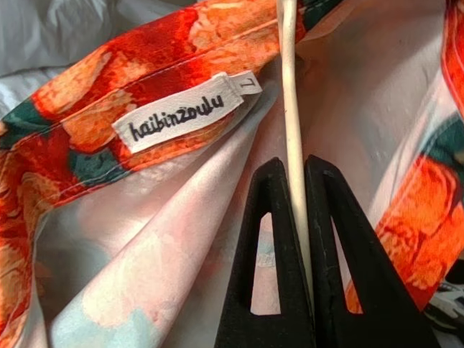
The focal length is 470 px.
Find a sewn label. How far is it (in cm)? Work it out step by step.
Pixel: (182, 112)
Edge pixels: (120, 139), (255, 82)
Apparent size = √((255 - 120)² + (139 - 82)²) = 147 px
Real size ≈ 5.5 cm
Distance = focal length × real size / apparent size = 470 × 5.5 / 147 = 17.6 cm
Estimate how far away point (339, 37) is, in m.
0.159
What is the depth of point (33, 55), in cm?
82.2
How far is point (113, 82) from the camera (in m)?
0.163
